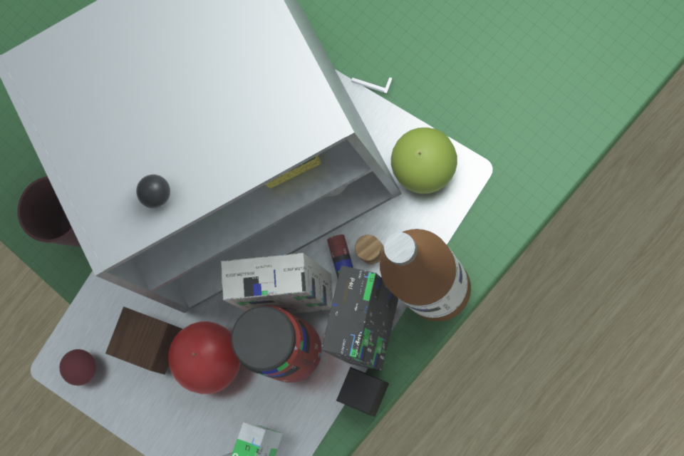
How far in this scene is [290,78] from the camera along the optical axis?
157.0 cm

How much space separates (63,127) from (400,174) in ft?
1.312

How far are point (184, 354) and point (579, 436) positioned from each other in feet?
3.607

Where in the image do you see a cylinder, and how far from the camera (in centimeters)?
(369, 249), 182.2 centimeters

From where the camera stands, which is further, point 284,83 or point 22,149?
point 22,149

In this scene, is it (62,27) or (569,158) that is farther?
(569,158)

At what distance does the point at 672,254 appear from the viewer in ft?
8.947

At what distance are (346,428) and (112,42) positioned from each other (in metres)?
0.525

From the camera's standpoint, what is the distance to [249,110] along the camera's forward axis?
5.159 ft

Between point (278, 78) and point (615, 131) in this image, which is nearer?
point (278, 78)

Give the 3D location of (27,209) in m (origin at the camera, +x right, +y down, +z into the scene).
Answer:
(-0.364, -0.022, 1.847)

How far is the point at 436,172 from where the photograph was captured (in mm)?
1790

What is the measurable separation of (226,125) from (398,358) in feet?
1.306

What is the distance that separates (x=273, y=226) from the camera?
6.128 ft

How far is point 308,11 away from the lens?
75.51 inches

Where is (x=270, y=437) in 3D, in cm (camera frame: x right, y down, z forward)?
(-8.0, 23.4, 178.2)

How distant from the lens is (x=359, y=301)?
167.2 centimetres

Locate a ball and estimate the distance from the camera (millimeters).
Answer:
[153,191], 1542 millimeters

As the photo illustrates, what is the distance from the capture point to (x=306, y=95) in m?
1.564
